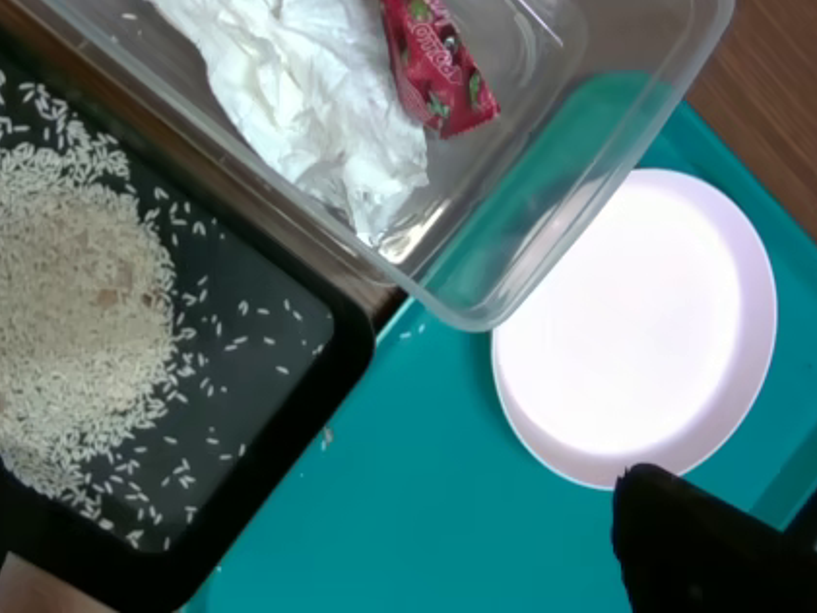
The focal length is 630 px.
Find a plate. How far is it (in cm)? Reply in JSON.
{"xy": [643, 330], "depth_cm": 37.9}
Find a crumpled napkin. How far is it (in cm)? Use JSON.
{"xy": [276, 61], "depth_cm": 29.1}
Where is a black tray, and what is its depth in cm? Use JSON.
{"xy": [276, 412], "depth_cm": 34.3}
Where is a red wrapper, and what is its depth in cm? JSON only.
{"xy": [416, 33], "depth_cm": 28.2}
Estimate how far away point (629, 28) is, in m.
0.30
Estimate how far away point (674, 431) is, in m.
0.39
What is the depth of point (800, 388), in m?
0.41
